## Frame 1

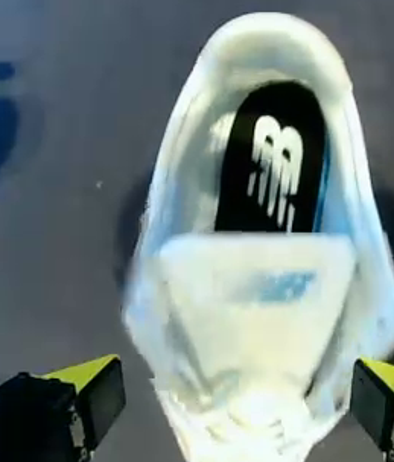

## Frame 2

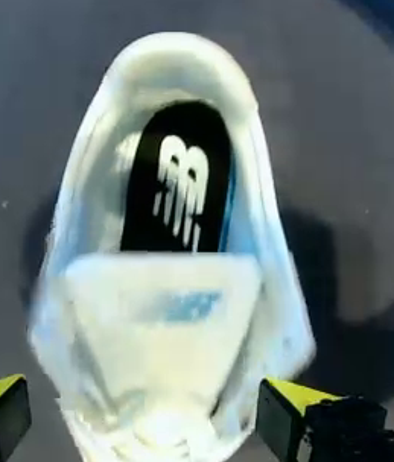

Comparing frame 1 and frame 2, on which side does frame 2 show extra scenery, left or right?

right

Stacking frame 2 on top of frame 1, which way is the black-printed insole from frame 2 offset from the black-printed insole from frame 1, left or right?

left

